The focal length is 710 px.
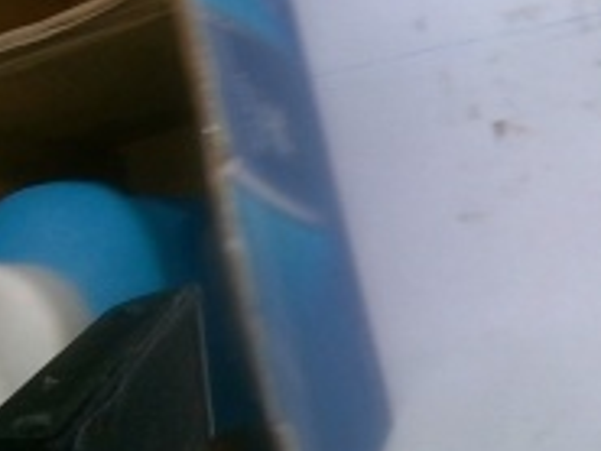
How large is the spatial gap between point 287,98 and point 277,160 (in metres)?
0.047

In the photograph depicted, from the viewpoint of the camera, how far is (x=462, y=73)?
12.33 inches

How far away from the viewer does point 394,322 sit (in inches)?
12.62

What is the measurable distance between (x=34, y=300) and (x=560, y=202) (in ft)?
0.765

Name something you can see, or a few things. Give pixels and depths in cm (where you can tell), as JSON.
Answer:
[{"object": "blue bottle", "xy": [63, 238], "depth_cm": 16.5}, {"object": "blue box", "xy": [284, 215]}]

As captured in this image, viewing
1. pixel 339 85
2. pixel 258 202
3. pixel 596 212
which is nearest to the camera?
pixel 258 202

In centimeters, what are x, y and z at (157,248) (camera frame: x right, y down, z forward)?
(-3.4, 0.6, 17.8)

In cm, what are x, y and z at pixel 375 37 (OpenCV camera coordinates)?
(3.5, -8.4, 32.1)

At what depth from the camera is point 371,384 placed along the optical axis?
296 mm

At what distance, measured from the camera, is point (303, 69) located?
0.314 meters

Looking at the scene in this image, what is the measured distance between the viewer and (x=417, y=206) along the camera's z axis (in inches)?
12.51

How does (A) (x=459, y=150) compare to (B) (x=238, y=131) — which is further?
(A) (x=459, y=150)

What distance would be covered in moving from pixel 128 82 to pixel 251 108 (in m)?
0.058

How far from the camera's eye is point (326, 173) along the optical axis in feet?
1.012

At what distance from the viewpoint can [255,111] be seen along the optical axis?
7.93 inches

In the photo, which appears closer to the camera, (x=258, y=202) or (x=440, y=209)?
(x=258, y=202)

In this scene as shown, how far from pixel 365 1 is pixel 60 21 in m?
0.178

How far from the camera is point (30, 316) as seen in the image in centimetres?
14.2
